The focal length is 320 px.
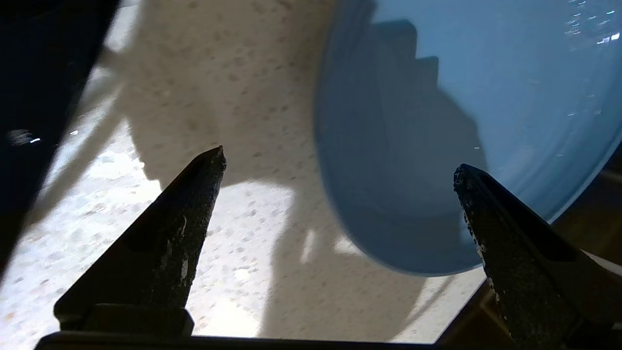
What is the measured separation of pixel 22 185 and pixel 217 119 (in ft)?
0.228

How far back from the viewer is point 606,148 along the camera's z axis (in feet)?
0.618

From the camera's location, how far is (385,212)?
0.174 metres

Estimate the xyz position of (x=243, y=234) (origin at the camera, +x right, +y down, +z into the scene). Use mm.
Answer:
(-32, 25, 147)

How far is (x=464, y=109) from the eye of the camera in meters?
0.164

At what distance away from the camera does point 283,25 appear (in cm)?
11.6

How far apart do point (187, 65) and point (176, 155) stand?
0.034 metres

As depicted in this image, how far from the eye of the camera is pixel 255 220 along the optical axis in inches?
5.76

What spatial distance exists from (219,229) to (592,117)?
22.6cm

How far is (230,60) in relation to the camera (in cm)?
11.4

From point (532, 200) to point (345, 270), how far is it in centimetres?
13.0

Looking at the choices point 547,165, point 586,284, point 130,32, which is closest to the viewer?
point 586,284

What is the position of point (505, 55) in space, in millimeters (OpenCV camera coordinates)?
(98, -63, 158)

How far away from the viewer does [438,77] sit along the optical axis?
149 millimetres

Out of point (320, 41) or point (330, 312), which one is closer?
point (320, 41)

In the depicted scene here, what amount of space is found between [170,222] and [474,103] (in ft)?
0.514

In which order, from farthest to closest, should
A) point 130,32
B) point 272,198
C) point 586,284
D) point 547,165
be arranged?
1. point 547,165
2. point 272,198
3. point 130,32
4. point 586,284

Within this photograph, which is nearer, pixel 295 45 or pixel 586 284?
pixel 586 284

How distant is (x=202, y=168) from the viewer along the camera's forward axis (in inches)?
3.97

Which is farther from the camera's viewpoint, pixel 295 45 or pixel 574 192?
pixel 574 192

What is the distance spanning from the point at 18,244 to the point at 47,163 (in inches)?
1.34

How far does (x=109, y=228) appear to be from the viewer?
0.406 feet

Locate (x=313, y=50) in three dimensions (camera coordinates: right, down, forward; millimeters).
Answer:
(0, -52, 125)
